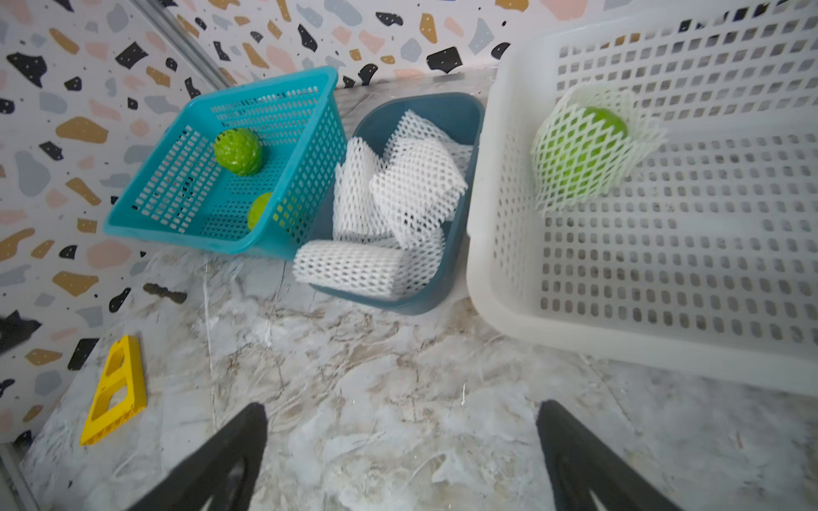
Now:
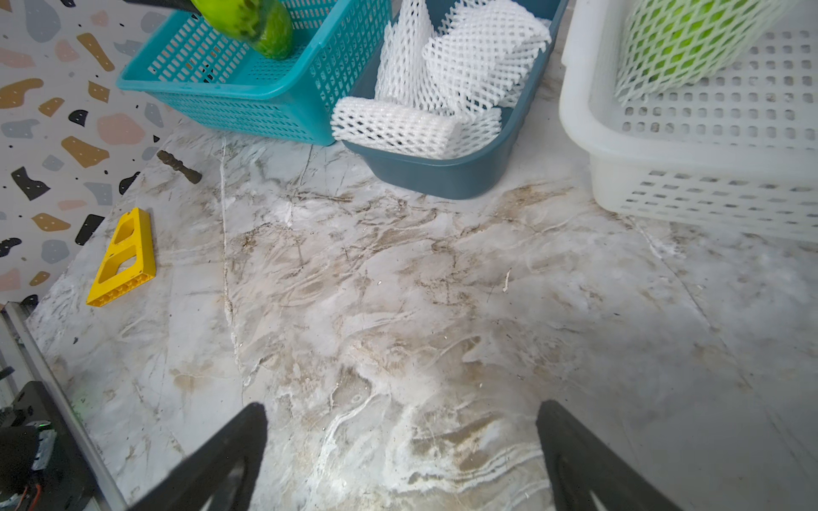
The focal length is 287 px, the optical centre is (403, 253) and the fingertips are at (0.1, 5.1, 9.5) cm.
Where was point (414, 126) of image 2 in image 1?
[365, 270]
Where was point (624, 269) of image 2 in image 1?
[560, 377]
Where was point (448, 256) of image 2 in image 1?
[411, 371]
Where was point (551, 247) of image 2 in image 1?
[498, 356]
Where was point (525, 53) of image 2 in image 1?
[449, 198]
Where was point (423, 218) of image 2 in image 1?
[387, 332]
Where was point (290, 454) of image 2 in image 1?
out of view
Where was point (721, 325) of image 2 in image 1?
[644, 428]
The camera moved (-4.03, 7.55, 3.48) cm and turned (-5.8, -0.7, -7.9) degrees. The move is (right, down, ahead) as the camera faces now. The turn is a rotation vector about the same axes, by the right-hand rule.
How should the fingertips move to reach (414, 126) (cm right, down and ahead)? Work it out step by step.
Same point in image 1: (365, 270)
Lens distortion: small, but non-square pixels can throw off triangulation
Depth by eye ≈ 22.4 cm
Right of the camera ≈ 0.9 cm
Down from the camera ≈ -9.3 cm
From the fingertips = (right, down, depth) - fingertips = (0.9, -9.3, 22.4) - (0.1, 5.1, 9.5) = (0.8, -14.4, 12.9) cm
Between the fingers? no
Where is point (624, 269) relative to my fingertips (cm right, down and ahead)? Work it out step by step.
Same point in image 1: (560, 377)
Lens distortion: small, but non-square pixels can throw off triangulation
Depth by eye ≈ 20.5 cm
Right of the camera = (x - centre x) × depth / focal length = (624 - 403) × 20.5 / 287 = 15.8 cm
Down from the camera = (y - centre y) × depth / focal length = (269 - 253) × 20.5 / 287 = 1.1 cm
From the fingertips = (right, down, depth) - fingertips = (15.8, 1.1, 20.5) - (0.1, 5.1, 9.5) = (15.7, -4.0, 11.0) cm
Between the fingers? no
